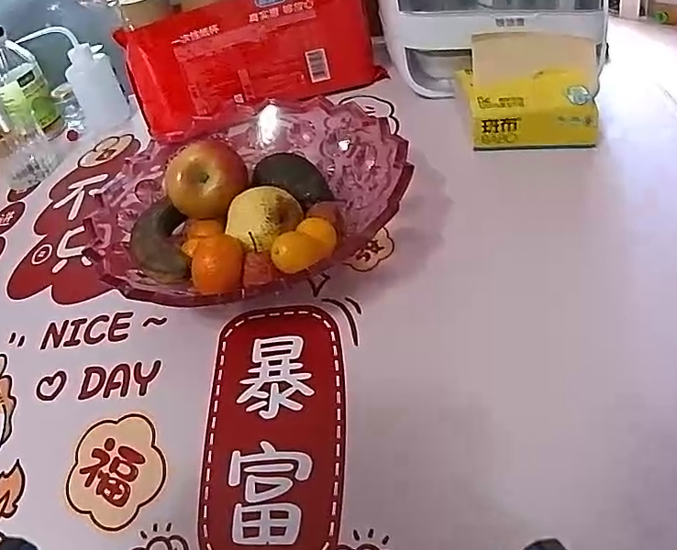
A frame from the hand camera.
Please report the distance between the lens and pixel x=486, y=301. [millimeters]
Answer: 418 mm.
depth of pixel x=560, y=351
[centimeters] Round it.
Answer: 38 cm.
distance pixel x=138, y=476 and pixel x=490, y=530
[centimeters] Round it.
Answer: 24 cm.
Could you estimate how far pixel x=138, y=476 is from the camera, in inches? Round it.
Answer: 14 in.
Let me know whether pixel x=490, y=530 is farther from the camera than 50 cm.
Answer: Nope.
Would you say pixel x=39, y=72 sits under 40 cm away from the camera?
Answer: Nope.
